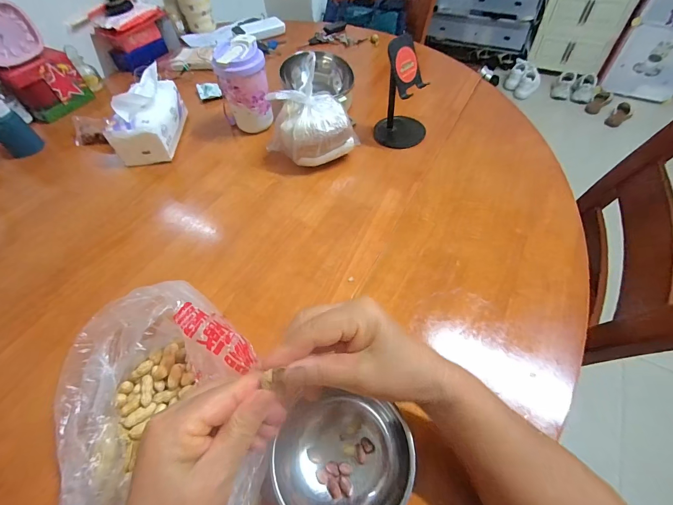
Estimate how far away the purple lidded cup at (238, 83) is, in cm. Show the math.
Opposite edges: (230, 39), (264, 131)
Actual size: about 18.1 cm
Size in the image = sqrt((264 - 230)^2 + (131 - 39)^2) = 98 px
Focal length: about 320 px
Distance = focal length * actual size / size in the image = 320 * 18.1 / 98 = 59.1 cm
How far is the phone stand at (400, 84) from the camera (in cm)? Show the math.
Opposite edges: (410, 35), (390, 148)
Actual size: about 19.6 cm
Size in the image = sqrt((410 - 390)^2 + (148 - 35)^2) = 115 px
Distance = focal length * actual size / size in the image = 320 * 19.6 / 115 = 54.5 cm
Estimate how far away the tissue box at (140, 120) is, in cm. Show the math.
Opposite edges: (115, 152), (180, 95)
Actual size: about 16.1 cm
Size in the image = sqrt((180 - 115)^2 + (152 - 95)^2) = 86 px
Distance = focal length * actual size / size in the image = 320 * 16.1 / 86 = 59.9 cm
